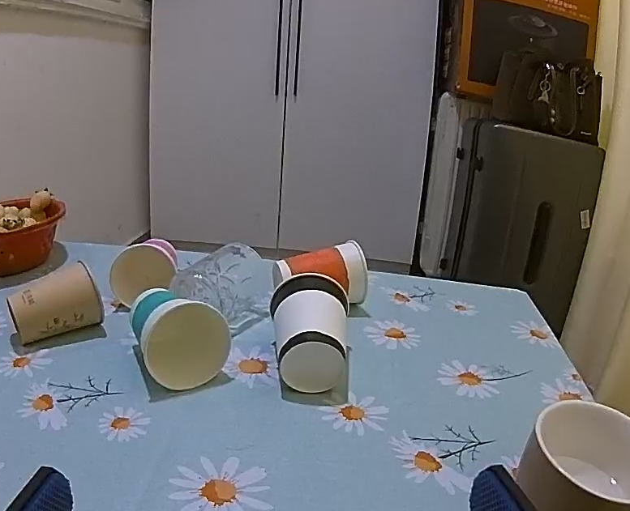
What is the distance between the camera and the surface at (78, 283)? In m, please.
0.444m

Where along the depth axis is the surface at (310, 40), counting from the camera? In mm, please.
1621mm

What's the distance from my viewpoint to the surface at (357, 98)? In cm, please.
167.6cm

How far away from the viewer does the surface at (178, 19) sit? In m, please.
1.621m

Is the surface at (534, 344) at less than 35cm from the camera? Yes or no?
no

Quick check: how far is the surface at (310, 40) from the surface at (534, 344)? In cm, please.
141.0cm

